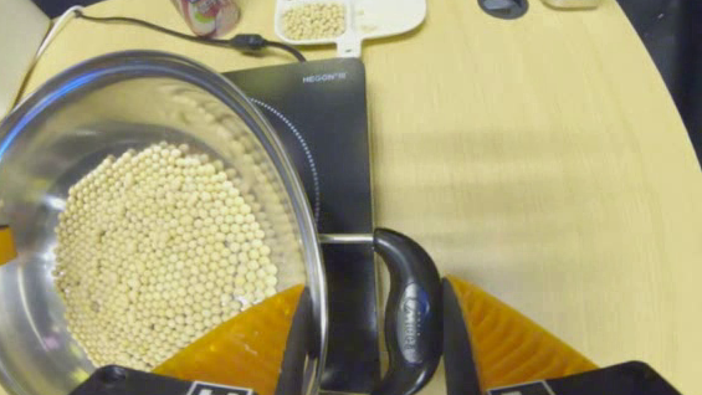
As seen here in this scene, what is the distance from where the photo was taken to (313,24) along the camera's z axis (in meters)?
0.37

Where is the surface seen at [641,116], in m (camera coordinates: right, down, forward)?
(0.252, -0.068, 0.275)

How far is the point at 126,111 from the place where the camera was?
0.21 metres

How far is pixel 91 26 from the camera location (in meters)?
0.47

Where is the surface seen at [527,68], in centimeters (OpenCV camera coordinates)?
(15.7, -12.4, 31.4)

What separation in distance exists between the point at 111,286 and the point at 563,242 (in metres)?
0.31

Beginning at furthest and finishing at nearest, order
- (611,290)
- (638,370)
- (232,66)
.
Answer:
(232,66)
(611,290)
(638,370)

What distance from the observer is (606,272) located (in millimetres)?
245

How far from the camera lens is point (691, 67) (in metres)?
0.55

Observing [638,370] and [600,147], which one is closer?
[638,370]

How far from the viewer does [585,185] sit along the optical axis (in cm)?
27.0

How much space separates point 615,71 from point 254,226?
0.34 m

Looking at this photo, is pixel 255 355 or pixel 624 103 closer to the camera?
pixel 255 355

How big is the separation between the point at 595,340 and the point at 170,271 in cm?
28.3

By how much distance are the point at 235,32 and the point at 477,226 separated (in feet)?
1.14

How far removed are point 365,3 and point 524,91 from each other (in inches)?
7.62

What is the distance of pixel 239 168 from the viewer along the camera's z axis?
0.695 feet

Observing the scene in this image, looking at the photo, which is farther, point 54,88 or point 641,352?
point 641,352

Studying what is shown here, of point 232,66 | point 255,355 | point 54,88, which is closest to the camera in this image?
point 255,355

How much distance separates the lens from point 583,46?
0.31 metres

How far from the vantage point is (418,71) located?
0.34 metres

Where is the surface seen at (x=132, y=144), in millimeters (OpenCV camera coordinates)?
(-142, -33, 231)

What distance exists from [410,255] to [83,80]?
207 millimetres
